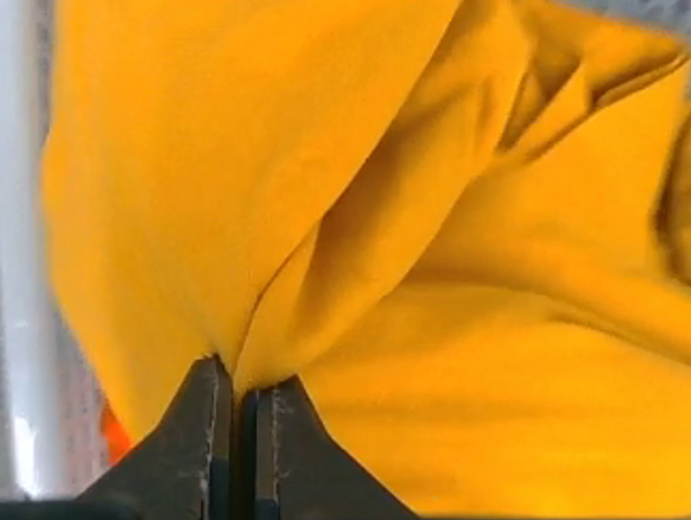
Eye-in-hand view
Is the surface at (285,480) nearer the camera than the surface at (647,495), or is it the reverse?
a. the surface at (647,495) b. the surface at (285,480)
b

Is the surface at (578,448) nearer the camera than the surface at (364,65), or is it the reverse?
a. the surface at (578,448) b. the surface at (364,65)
b

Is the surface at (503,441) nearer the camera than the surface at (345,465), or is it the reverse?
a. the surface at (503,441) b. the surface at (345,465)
b

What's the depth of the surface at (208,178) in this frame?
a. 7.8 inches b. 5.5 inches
b

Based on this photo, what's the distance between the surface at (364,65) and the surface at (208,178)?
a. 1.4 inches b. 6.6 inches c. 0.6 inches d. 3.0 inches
a

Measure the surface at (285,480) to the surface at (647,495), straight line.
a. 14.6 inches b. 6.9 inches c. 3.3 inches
b

